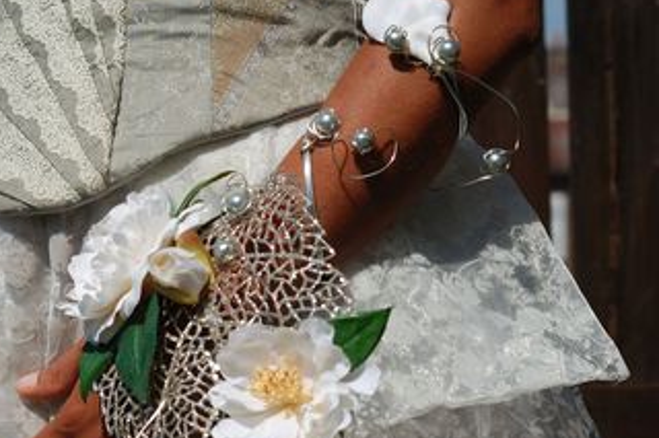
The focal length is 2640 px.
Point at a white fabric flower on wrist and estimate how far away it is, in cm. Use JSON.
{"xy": [287, 391], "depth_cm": 125.9}
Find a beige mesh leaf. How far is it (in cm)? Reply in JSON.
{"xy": [190, 369], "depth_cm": 130.5}
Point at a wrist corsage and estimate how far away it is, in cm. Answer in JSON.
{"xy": [225, 354], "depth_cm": 127.2}
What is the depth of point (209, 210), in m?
1.329
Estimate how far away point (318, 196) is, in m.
1.332
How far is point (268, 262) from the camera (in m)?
1.307
